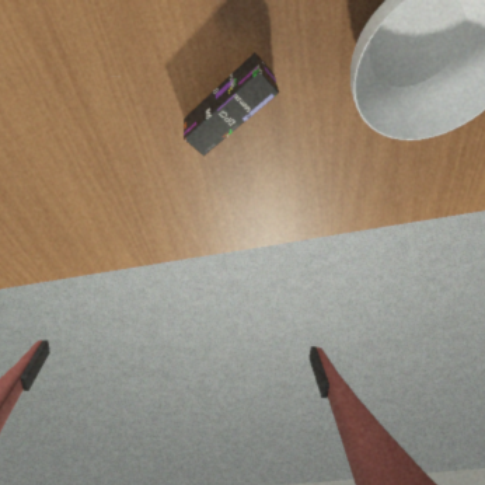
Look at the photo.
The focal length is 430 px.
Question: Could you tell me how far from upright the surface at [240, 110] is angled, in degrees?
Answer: 90

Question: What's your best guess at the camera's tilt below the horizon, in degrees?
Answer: 44

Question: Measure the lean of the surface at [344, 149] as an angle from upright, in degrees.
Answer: 90

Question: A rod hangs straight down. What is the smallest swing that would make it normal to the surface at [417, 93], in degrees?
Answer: 41

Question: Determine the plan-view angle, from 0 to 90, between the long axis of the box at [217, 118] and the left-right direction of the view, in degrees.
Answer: 41

